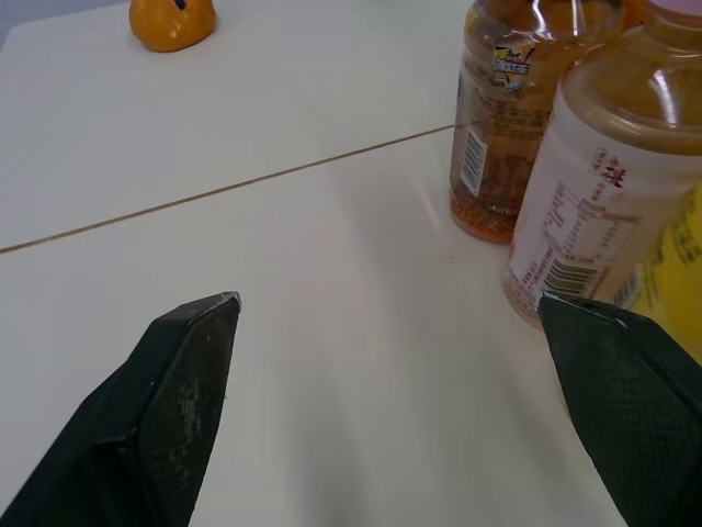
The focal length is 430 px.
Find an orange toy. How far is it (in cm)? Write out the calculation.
Position in the image: (167, 24)
Edge pixels: (131, 25), (214, 25)
Size in the image = 214 - 131 = 83 px
Physical size: about 7.8 cm
Distance from the camera = focal length * physical size / size in the image = 430 * 7.8 / 83 = 40.4 cm
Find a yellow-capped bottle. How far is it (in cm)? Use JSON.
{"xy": [522, 43], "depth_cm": 16.5}
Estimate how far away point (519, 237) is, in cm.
19.5
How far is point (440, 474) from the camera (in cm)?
17.4
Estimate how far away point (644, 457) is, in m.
0.066
